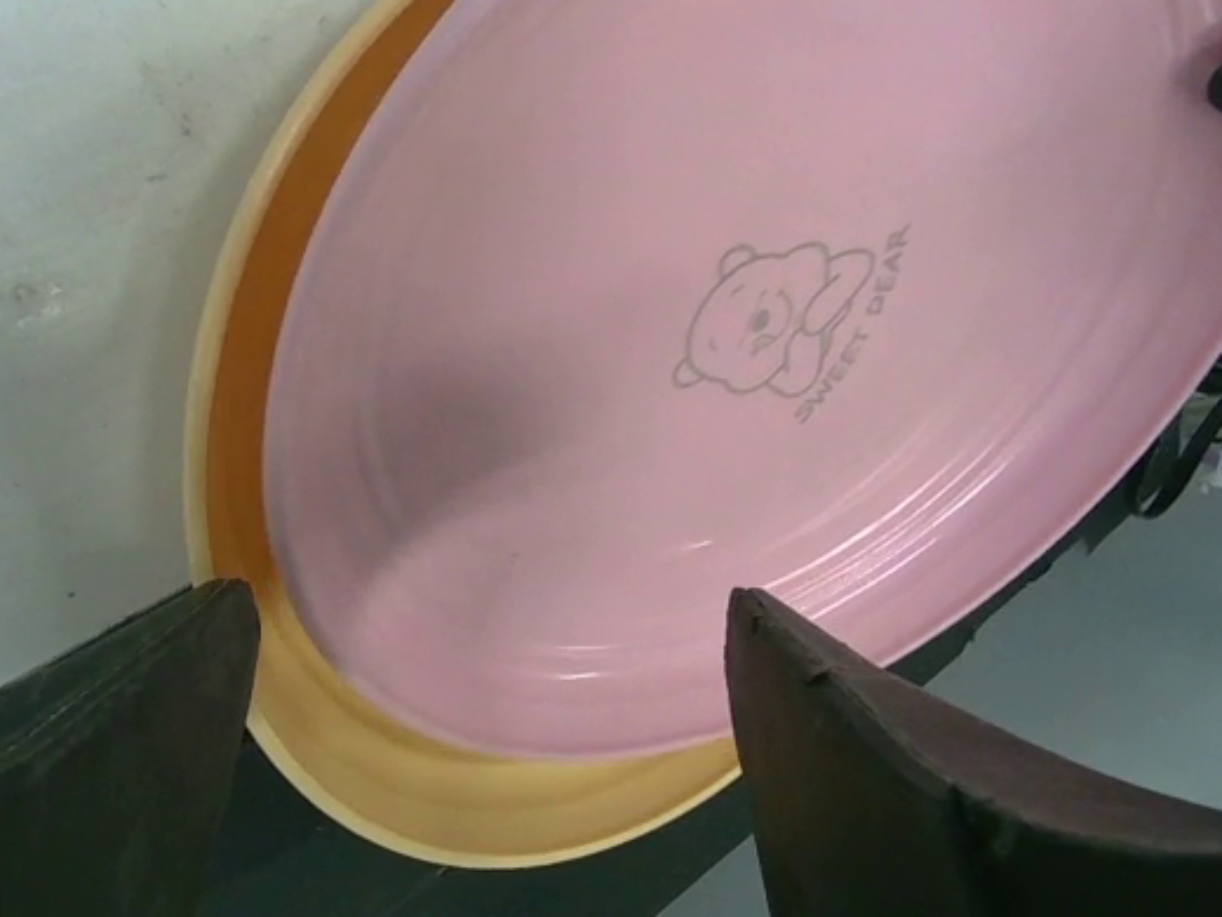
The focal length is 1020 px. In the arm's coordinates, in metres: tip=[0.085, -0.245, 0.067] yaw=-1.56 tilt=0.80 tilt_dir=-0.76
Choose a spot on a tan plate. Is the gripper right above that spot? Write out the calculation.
Tan plate: pixel (468, 810)
Where the gripper would land: (379, 530)
Offset right in the image: about 0.017 m
Offset up in the image: about -0.067 m
Image right, in the arm's axes = (cos(yaw), sin(yaw)) = (cos(-1.56), sin(-1.56)) = (0.011, -1.000)
Image up, in the arm's axes = (-sin(yaw), cos(yaw)) = (1.000, 0.011)
Move = offset right * image right + offset up * image up = 0.017 * (0.011, -1.000) + (-0.067) * (1.000, 0.011) = (-0.067, -0.018) m
Goal = tip + move = (0.085, -0.245) + (-0.067, -0.018) = (0.018, -0.263) m
Length of the move = sqrt((-0.067)^2 + (-0.018)^2) = 0.069 m
Lined up (within 0.02 m)? 0.069 >= 0.02, so no
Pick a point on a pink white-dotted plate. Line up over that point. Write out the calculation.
Pink white-dotted plate: pixel (802, 229)
Where the gripper would land: (379, 530)
Offset right in the image: about 0.078 m
Offset up in the image: about 0.048 m
Image right, in the arm's axes = (cos(yaw), sin(yaw)) = (cos(-1.56), sin(-1.56)) = (0.011, -1.000)
Image up, in the arm's axes = (-sin(yaw), cos(yaw)) = (1.000, 0.011)
Move = offset right * image right + offset up * image up = 0.078 * (0.011, -1.000) + 0.048 * (1.000, 0.011) = (0.049, -0.077) m
Goal = tip + move = (0.085, -0.245) + (0.049, -0.077) = (0.134, -0.322) m
Length of the move = sqrt(0.049^2 + (-0.077)^2) = 0.091 m
Lined up to begin with (within 0.02 m)? 0.091 >= 0.02, so no
